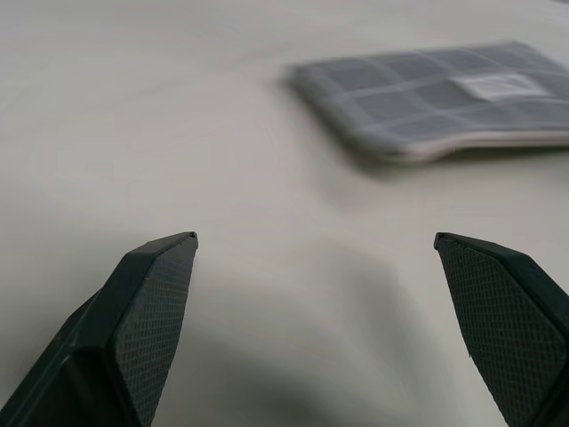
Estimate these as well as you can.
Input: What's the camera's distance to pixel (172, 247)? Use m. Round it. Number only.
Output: 0.08
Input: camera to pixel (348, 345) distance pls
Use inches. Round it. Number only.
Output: 4
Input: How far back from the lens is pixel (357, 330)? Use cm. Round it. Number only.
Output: 12
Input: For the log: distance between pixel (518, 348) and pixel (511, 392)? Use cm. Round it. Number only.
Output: 1
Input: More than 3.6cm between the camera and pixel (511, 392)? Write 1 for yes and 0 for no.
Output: 1
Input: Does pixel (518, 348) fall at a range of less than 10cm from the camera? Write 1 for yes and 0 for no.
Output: 1
